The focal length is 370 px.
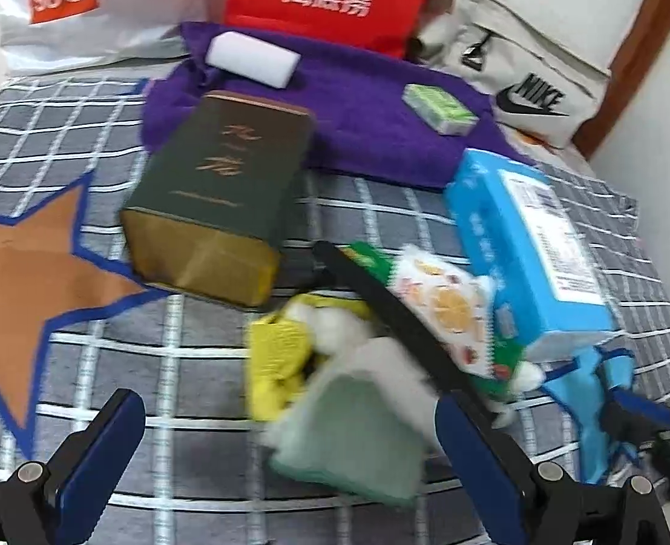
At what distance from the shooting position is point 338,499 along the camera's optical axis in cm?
15.5

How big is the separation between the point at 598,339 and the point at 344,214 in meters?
0.213

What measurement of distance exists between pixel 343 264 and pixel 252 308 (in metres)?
0.056

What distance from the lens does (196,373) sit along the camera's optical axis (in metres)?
0.171

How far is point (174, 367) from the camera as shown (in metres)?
0.169

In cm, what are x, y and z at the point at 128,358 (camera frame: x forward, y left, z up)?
(16.3, 10.3, -4.3)

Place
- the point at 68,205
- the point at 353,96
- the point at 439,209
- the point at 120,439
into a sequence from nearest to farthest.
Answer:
the point at 120,439, the point at 68,205, the point at 439,209, the point at 353,96

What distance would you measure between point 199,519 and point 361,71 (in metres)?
0.455

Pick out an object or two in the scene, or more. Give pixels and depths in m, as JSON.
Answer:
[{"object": "purple towel", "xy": [358, 124], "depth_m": 0.337}, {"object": "lemon-print packet", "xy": [449, 306], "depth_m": 0.190}, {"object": "long black strap", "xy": [394, 312], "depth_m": 0.172}, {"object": "blue tissue pack", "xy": [534, 245], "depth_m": 0.222}, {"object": "brown star", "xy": [13, 281], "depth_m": 0.160}, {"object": "dark green tin", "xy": [225, 197], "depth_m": 0.161}]

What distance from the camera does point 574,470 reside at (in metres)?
0.198

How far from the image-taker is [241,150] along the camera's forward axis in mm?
183

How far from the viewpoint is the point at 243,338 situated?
0.622 ft

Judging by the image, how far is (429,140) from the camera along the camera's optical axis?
36.2 centimetres

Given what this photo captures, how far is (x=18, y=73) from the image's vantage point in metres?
0.268

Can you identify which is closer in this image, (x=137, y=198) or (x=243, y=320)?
(x=137, y=198)

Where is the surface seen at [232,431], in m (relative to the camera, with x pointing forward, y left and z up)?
(0.159, 0.047, -0.075)

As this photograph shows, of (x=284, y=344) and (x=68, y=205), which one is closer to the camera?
(x=284, y=344)

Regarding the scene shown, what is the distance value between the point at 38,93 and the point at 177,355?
0.324 metres
